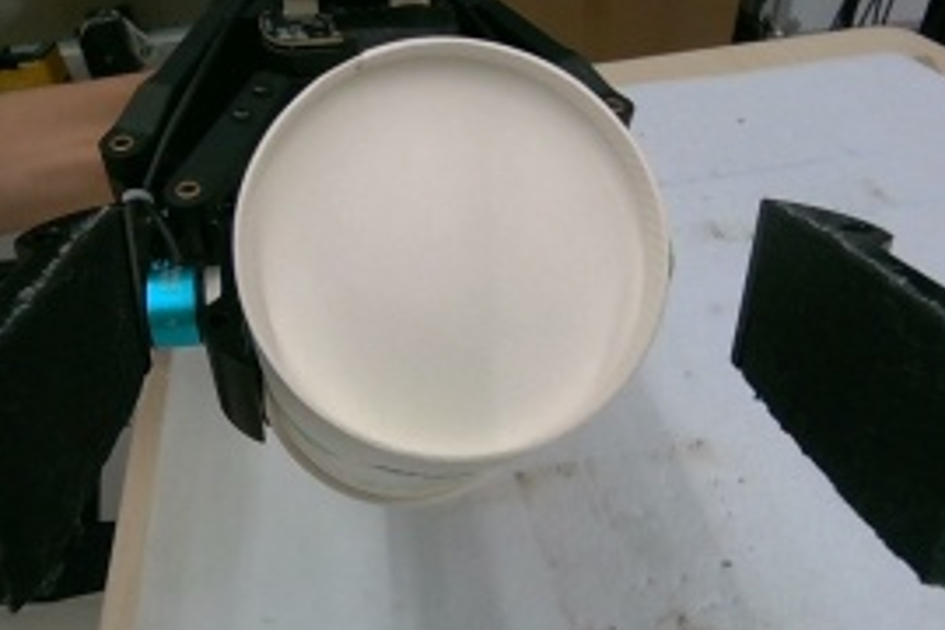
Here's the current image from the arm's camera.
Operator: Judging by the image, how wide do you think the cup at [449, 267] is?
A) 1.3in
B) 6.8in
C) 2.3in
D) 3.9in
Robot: C
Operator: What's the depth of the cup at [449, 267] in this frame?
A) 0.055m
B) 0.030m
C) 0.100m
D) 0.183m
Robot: C
